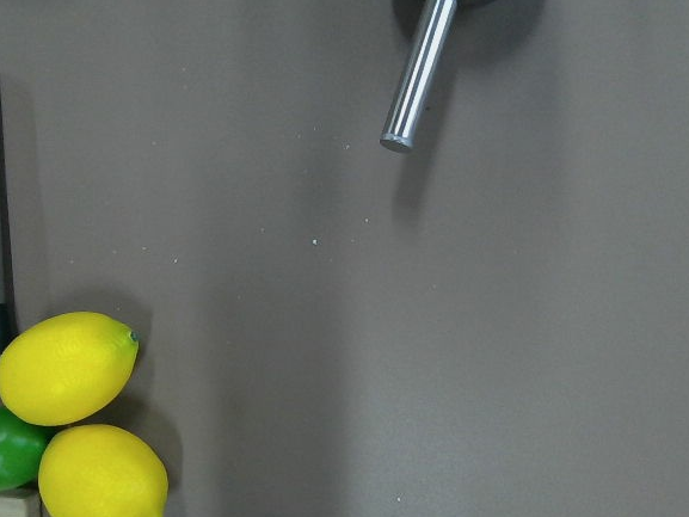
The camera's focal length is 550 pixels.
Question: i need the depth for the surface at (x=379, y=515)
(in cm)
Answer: 35.8 cm.

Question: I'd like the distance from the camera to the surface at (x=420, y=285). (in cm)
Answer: 35.6 cm.

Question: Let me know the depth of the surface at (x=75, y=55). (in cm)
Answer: 39.1 cm.

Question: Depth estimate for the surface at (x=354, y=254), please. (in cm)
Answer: 36.2 cm.

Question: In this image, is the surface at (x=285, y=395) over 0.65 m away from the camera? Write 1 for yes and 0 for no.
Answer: 0

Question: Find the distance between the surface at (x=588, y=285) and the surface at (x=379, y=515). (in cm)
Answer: 19.8 cm.

